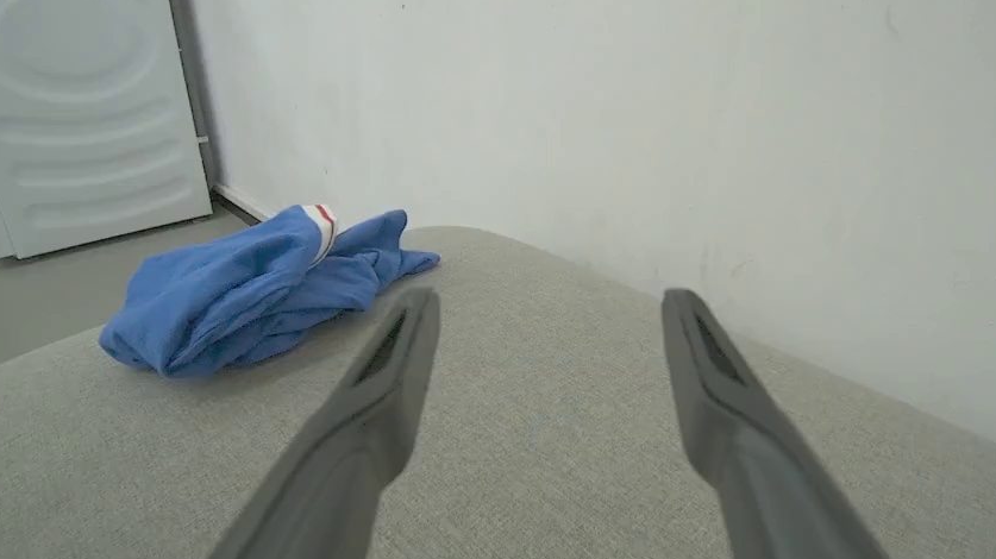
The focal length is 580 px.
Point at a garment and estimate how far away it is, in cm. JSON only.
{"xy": [254, 294], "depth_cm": 34.2}
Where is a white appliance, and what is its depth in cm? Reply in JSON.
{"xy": [32, 32], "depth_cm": 118.2}
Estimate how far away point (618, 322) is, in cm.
43.0
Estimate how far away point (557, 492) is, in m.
0.272
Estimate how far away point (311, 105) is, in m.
1.103
